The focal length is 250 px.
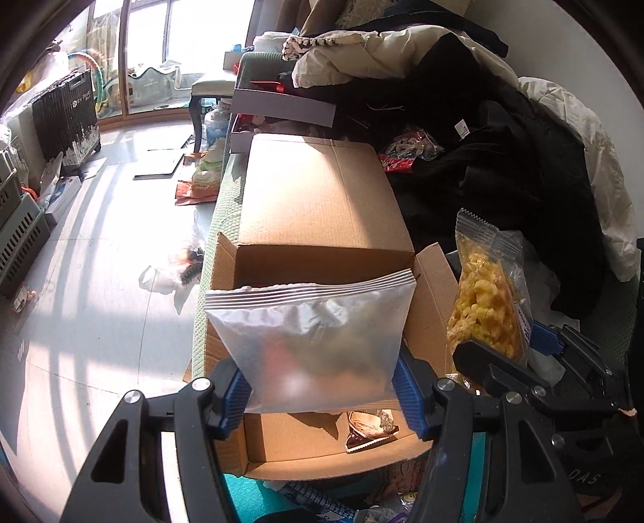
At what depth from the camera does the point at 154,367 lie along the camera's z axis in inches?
21.92

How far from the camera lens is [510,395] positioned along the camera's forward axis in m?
0.059

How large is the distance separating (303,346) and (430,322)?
0.816 ft

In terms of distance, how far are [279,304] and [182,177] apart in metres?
1.160

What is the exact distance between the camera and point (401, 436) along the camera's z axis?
0.249 meters

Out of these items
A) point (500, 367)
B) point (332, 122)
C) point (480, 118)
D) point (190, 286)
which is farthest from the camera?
point (190, 286)

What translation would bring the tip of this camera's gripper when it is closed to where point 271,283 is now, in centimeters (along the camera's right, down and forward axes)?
(-6.6, -2.0, 19.3)

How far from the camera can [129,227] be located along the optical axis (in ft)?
2.553

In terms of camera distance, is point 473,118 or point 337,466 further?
point 473,118

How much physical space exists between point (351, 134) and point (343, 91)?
0.102m

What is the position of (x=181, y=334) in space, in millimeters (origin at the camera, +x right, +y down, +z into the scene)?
(-419, 185, 637)

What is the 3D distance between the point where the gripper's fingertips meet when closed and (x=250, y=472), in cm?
14.9

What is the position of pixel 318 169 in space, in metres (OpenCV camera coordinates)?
(-0.004, -0.157, 0.352)

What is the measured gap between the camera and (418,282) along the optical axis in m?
0.315

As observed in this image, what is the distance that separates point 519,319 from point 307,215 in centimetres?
25.7

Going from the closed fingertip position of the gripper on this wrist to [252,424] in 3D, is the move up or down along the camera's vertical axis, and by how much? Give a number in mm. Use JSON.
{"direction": "down", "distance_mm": 134}

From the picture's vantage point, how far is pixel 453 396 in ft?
0.215

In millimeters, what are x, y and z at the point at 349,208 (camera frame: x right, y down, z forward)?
(38, -86, 326)

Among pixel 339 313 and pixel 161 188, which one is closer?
pixel 339 313

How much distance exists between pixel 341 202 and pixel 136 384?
28.46 inches

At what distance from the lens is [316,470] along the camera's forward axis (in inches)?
6.67

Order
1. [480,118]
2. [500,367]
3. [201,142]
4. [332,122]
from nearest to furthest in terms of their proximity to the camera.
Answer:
[500,367] → [480,118] → [332,122] → [201,142]

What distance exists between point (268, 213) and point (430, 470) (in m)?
0.290

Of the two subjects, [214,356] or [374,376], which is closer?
[374,376]

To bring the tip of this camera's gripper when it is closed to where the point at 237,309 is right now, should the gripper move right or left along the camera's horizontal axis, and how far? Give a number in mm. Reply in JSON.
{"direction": "left", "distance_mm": 32}

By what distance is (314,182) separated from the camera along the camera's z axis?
33.5 centimetres

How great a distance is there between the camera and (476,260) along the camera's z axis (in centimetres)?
10.1
